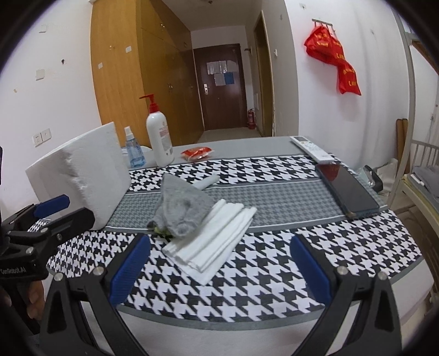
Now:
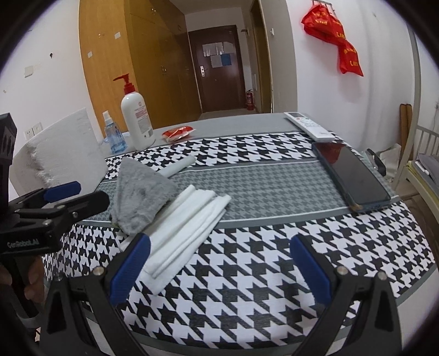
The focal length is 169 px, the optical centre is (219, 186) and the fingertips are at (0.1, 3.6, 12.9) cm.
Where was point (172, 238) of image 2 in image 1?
[214, 240]
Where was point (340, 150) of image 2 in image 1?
[339, 170]
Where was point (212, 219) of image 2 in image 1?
[243, 225]
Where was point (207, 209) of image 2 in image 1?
[239, 218]
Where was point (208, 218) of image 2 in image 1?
[241, 225]
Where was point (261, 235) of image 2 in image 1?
[281, 236]
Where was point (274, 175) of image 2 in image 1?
[286, 192]
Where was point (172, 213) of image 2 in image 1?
[210, 221]
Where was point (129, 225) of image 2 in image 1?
[177, 230]
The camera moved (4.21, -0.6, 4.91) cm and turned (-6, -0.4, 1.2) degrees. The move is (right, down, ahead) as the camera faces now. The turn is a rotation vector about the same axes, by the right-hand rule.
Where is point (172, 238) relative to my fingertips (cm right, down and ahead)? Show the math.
Same point in image 1: (214, 240)
Lens distortion: small
Without the rotation = (214, 240) rotated by (6, 0.4, -1.2) degrees = (216, 221)
Parallax in x = 216 - 172 = 44 px
Pixels from centre = 216 - 219 = -3 px
Depth = (focal length · move right - pixels from centre · move ahead) / parallax = (169 · 4.21 - (-3) · 4.91) / 44 = (711.49 - (-14.73)) / 44 = 726.22 / 44 = 16.5 cm
Right of the camera ≈ -4.9 cm
Down from the camera ≈ 5.5 cm
From the fingertips = (right, down, depth) - fingertips = (-4.9, 5.5, 16.5) - (0.1, 3.6, 12.9) = (-5.0, 1.9, 3.6) cm
Is that point where the fingertips would close? no
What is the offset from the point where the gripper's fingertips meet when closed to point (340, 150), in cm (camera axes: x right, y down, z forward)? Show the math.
Same point in image 1: (339, 170)
Lens distortion: too large to triangulate
Depth by eye ≈ 23.4 cm
Right of the camera ≈ 21.2 cm
Down from the camera ≈ -6.3 cm
From the fingertips = (right, down, depth) - fingertips = (21.2, -6.3, 23.4) - (0.1, 3.6, 12.9) = (21.1, -9.9, 10.5) cm
Is that point where the fingertips would close? no
